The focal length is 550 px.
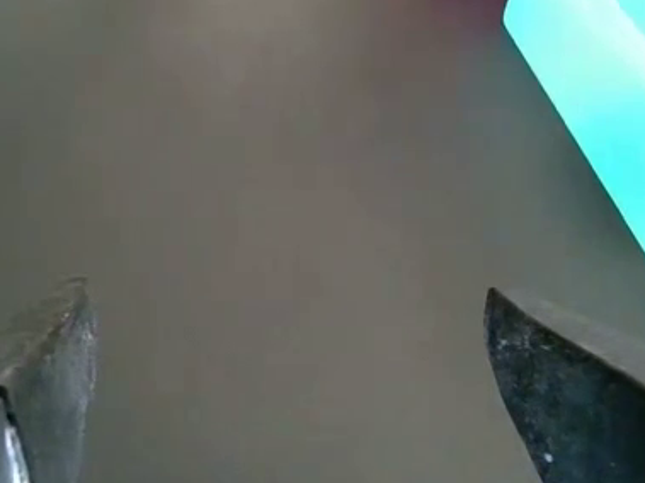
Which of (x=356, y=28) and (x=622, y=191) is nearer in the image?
(x=622, y=191)

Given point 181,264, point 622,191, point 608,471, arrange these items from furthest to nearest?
point 622,191 → point 181,264 → point 608,471

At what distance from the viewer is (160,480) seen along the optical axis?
0.193 m

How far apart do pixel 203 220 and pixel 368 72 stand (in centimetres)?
13.1

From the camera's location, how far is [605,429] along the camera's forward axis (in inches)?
3.05

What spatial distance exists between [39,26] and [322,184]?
0.185 metres

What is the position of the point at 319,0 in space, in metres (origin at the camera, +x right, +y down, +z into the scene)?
(-0.003, -0.146, 0.333)

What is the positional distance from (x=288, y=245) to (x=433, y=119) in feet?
0.361

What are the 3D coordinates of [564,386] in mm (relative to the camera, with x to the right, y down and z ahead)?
(35, 21, 85)

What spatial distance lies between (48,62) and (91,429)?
0.638 ft

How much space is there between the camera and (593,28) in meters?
0.272

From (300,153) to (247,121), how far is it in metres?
0.033

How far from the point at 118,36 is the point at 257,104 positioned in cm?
9.1

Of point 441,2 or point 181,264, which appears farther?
point 441,2

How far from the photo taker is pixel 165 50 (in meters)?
0.296

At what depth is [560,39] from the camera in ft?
0.973

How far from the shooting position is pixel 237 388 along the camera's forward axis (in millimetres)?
213

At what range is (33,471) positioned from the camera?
2.66 inches

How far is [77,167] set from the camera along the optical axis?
251mm

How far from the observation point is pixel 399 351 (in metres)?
0.231

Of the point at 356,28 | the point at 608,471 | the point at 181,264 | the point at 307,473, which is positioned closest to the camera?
the point at 608,471

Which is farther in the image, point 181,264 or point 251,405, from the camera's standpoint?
point 181,264

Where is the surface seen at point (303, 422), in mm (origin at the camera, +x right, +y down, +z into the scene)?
(-8, 68, 211)
